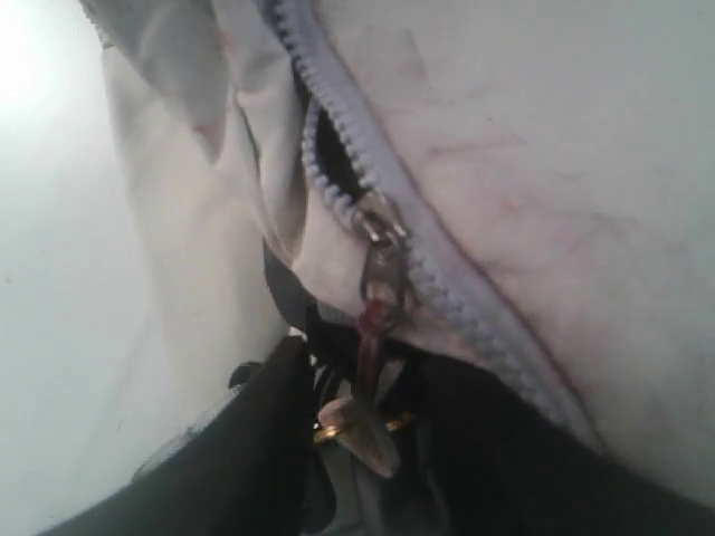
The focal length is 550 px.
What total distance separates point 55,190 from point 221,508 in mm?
214

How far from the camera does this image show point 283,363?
0.103 meters

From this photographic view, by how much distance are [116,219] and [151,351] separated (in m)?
0.056

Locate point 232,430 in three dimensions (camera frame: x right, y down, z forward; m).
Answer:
(-0.018, 0.027, 0.082)

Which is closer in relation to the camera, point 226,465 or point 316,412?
point 226,465

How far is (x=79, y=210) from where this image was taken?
231mm

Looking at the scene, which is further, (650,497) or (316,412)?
(316,412)

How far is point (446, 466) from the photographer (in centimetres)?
10.2

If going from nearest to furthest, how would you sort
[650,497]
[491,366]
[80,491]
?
[650,497] → [491,366] → [80,491]

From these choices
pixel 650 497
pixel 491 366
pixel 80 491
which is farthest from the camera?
pixel 80 491

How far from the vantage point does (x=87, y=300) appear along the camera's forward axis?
221 millimetres

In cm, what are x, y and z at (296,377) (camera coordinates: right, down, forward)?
(-1.1, 2.4, 9.9)

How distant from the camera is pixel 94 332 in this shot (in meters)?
0.218

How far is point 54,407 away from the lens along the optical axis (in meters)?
0.217

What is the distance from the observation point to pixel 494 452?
2.89 inches

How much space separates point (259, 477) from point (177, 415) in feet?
0.475

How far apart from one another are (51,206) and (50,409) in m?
0.083

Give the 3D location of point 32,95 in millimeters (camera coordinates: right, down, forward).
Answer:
(-146, -67, 250)

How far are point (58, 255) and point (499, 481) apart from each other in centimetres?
21.6

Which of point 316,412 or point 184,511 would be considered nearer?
point 184,511

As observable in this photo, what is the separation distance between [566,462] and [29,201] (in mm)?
242

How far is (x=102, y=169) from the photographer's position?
0.760ft

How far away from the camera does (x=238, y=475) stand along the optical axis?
70 mm
